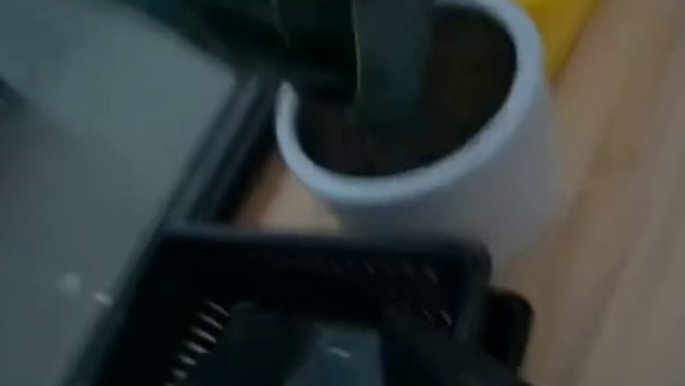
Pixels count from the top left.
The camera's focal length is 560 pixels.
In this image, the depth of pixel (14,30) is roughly 2.45 metres.
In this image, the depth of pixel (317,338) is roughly 0.25 metres.
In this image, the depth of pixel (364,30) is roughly 0.16 metres.
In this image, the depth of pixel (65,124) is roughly 1.87 metres.
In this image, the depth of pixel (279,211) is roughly 0.30 metres.
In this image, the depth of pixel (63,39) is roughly 2.20 metres.
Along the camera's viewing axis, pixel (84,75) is 1.97 metres out.
